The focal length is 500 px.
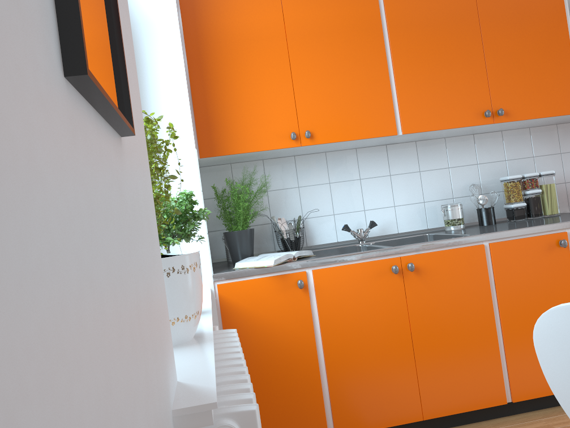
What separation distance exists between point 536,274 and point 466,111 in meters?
0.91

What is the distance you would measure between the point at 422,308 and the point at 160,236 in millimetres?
1346

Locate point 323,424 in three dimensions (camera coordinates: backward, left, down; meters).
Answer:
(-2.23, -0.17, 0.93)

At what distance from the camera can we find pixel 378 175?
118 inches

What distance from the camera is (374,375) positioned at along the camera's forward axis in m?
2.27

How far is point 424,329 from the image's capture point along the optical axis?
231cm

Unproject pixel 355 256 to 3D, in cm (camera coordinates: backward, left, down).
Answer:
(-227, -32, 19)

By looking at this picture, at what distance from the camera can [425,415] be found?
7.55 ft

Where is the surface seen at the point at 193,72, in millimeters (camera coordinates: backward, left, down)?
(-2488, 459, -706)

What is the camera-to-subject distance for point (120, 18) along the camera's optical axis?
2.47 feet

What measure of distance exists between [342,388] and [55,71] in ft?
7.01

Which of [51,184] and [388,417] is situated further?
[388,417]

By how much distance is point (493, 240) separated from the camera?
7.83ft

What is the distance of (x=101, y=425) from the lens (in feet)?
1.10

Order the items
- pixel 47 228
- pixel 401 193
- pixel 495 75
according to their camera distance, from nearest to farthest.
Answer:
1. pixel 47 228
2. pixel 495 75
3. pixel 401 193

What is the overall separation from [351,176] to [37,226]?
2.77 metres

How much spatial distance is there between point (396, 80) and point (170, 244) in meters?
1.70

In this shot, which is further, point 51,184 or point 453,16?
point 453,16

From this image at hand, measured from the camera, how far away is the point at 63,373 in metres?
0.27

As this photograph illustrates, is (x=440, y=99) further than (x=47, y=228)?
Yes

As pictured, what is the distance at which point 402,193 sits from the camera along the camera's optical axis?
3.02m

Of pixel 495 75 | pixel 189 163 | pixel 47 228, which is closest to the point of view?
pixel 47 228

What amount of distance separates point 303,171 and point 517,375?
59.0 inches
